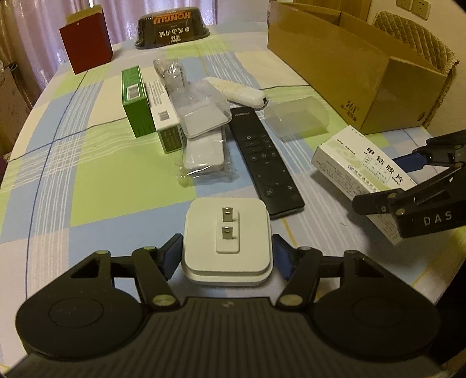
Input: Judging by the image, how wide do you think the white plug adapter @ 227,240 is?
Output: Somewhere near 56mm.
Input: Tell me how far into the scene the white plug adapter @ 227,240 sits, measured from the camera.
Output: It's roughly 132mm from the lens.
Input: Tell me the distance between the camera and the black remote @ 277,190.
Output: About 198mm.
